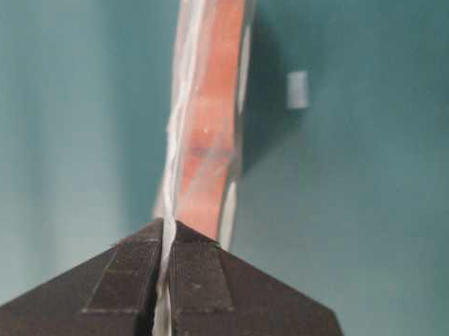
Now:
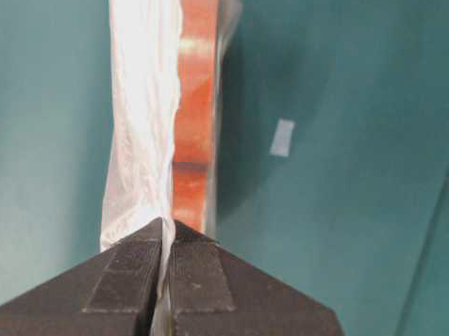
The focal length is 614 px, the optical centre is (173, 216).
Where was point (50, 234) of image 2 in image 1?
[107, 230]
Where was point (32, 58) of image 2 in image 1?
[52, 75]
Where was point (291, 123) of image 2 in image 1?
[304, 74]
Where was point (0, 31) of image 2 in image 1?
[20, 58]
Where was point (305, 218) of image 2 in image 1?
[341, 164]
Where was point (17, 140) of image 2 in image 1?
[58, 151]
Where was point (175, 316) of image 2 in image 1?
on the gripper
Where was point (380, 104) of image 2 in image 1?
[389, 32]
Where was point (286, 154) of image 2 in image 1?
[306, 106]
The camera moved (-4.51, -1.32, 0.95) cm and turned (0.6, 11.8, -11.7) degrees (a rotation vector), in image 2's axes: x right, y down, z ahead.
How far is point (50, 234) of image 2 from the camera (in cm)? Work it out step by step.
In image 1: (107, 230)
Lens distortion: small
Corrected for the turn = (107, 230) rotated by (-0.6, -11.8, 11.7) degrees = (-27, 210)
Parallax in x = -27 − 50 = -77 px
Pixels from centre = -27 − 173 = -200 px
Depth = (focal length × move right − pixels from centre × move ahead) ÷ parallax = (614 × (-4.51) − (-200) × 0.95) ÷ (-77) = (-2769.14 − (-190)) ÷ (-77) = -2579.14 ÷ (-77) = 33.5 cm
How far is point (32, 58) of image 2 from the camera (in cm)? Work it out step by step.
In image 1: (52, 75)
Lens distortion: small
Corrected for the turn = (52, 75) rotated by (-0.6, -11.8, 11.7) degrees = (-52, 37)
Parallax in x = -52 − 32 = -84 px
Pixels from centre = -52 − 173 = -225 px
Depth = (focal length × move right − pixels from centre × move ahead) ÷ parallax = (614 × (-4.51) − (-225) × 0.95) ÷ (-84) = (-2769.14 − (-213.75)) ÷ (-84) = -2555.39 ÷ (-84) = 30.4 cm
